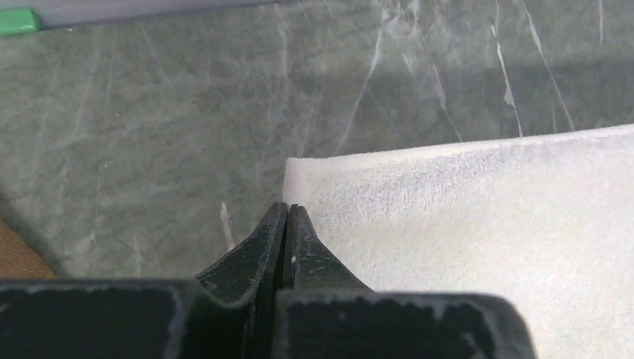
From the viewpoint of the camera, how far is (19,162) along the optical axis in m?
0.209

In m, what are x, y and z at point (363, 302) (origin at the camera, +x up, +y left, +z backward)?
(-0.010, -0.004, -0.034)

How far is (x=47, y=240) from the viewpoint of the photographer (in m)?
0.210

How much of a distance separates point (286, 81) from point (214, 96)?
0.151ft

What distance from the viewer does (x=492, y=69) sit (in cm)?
29.7

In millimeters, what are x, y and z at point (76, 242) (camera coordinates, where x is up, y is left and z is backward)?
(-34, 130, -214)

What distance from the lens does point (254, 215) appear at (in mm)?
242

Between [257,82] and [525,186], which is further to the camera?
[257,82]

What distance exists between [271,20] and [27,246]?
0.187 m

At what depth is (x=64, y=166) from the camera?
8.46 inches

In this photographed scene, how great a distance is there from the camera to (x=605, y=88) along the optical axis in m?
0.326

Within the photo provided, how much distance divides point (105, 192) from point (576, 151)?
0.263 metres

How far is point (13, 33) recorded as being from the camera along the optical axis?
0.690 feet

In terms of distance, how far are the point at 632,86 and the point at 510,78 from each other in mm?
122

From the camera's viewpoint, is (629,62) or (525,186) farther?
(629,62)

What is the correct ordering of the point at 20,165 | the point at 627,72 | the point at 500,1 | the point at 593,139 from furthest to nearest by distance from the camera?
the point at 627,72 → the point at 500,1 → the point at 593,139 → the point at 20,165

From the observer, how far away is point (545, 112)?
30.8cm

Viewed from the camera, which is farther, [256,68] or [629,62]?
[629,62]

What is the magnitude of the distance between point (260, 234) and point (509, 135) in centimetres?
24.8

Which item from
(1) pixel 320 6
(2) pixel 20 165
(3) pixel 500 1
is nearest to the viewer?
(2) pixel 20 165

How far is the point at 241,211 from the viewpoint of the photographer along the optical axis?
0.240 meters

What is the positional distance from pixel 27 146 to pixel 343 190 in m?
0.173

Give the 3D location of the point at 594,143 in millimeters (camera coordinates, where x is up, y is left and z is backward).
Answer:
(21, -157, -229)
